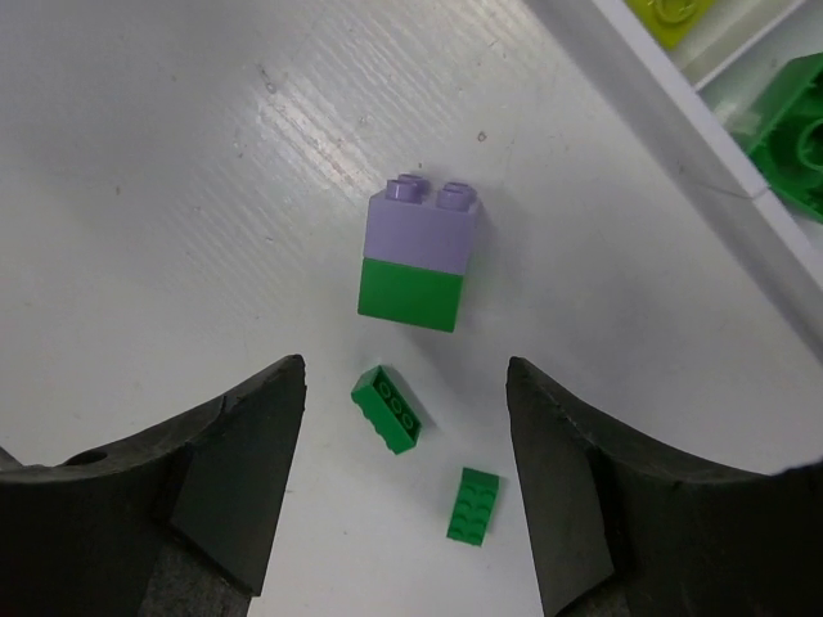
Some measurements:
If the two objects were actually the same size, which would look smaller in the image, the green brick at (387,410) or the square yellow-green brick at (670,19)? the green brick
Were the two exactly the same model, which would appear bigger in this gripper's view, the square yellow-green brick at (670,19) or the green brick at (387,410)? the square yellow-green brick
If the green brick at (387,410) were pushed straight toward the square yellow-green brick at (670,19), which way would it move from the camera's view, right or left? right
Which way should the camera pan to push the square yellow-green brick at (670,19) further from the centre of the view, right or left? left
If the picture were mirrored top-to-bottom, would the green brick at (387,410) then sit nearer the top edge than the square yellow-green brick at (670,19)? yes
